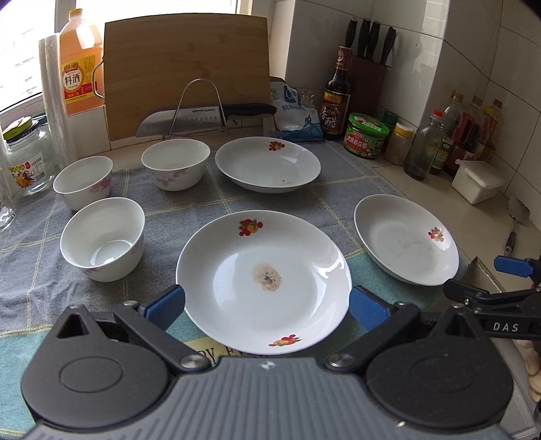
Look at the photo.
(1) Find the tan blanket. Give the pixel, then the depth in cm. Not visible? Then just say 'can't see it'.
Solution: can't see it
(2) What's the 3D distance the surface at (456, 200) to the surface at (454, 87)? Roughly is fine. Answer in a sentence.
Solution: The estimated distance from the surface at (454, 87) to the surface at (456, 200) is 31 centimeters.
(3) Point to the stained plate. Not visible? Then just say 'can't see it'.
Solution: (264, 283)
